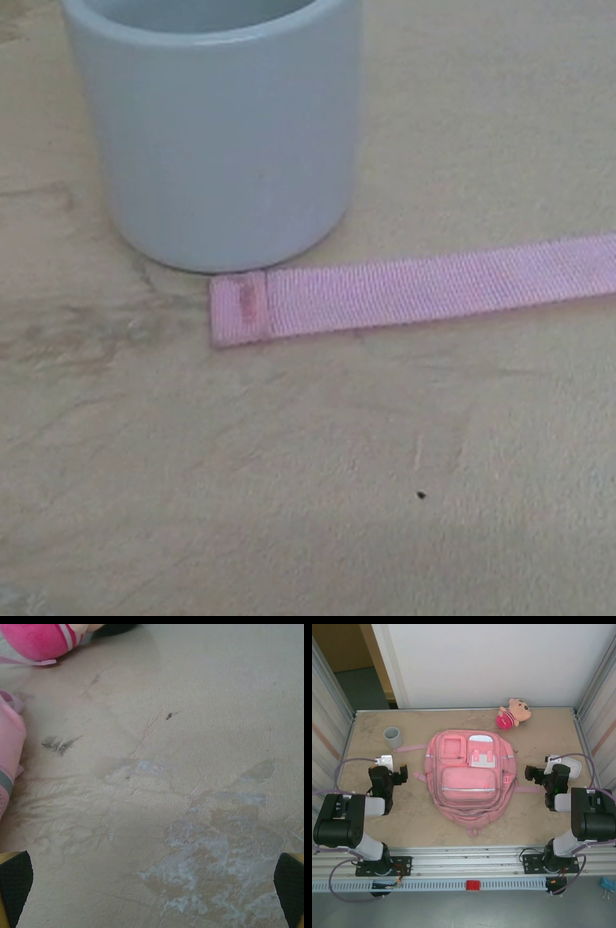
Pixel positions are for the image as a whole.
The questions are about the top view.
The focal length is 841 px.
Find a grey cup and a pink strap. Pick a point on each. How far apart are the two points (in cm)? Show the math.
Grey cup: pixel (217, 88), depth: about 18.9 cm
Pink strap: pixel (555, 272), depth: about 22.5 cm
Difference across the image: about 9.9 cm
Depth difference = 22.5 - 18.9 = 3.6 cm
Straight-line distance = sqrt(difference across the image^2 + depth difference^2) = sqrt(9.9^2 + 3.6^2) = 10.5 cm
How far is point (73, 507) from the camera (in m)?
0.193
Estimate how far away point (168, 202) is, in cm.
21.5
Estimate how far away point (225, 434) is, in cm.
20.3
